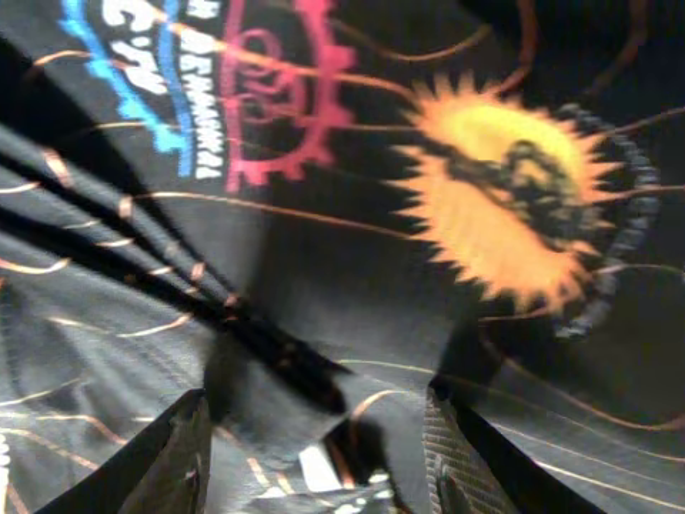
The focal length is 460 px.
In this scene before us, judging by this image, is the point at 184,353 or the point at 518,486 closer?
the point at 518,486

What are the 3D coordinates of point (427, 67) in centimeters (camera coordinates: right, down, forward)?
(1.3, -3.0, 7.3)

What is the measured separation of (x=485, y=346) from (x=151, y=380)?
0.079 meters

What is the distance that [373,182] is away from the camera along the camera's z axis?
0.081 meters

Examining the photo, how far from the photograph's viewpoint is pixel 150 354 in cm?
10.7

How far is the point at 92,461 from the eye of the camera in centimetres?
13.2

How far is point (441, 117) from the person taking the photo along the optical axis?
0.076 meters

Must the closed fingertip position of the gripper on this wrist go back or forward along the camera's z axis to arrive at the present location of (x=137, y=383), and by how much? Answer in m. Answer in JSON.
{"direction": "forward", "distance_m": 0.019}

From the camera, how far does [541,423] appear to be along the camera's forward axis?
9.4cm

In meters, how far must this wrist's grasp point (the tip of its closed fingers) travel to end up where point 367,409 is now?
0.019

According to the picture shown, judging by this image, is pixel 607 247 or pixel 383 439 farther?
pixel 383 439

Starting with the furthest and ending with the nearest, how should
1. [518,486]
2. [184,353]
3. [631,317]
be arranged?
[184,353], [631,317], [518,486]

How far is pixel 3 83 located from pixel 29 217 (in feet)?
0.090

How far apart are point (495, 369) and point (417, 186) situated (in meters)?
0.039

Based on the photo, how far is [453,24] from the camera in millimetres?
71

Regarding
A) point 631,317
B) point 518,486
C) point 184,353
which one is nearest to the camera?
point 518,486

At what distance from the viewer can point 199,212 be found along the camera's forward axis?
0.090 metres

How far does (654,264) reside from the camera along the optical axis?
0.080 meters

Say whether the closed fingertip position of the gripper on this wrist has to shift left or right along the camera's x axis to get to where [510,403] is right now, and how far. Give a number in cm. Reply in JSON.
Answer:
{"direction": "right", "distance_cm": 3.9}

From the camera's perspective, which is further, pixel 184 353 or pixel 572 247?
pixel 184 353

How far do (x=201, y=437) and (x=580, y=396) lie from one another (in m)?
0.073

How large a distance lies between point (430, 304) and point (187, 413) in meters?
0.048

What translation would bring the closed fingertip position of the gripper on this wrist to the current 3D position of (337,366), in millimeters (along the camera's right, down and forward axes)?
(5, -10, 10)

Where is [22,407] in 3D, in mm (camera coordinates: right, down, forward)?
(-85, 40, 117)

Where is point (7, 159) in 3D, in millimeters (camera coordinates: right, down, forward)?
(-70, -20, 91)

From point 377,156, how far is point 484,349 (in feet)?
0.138

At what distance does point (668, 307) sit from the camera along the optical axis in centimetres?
8.2
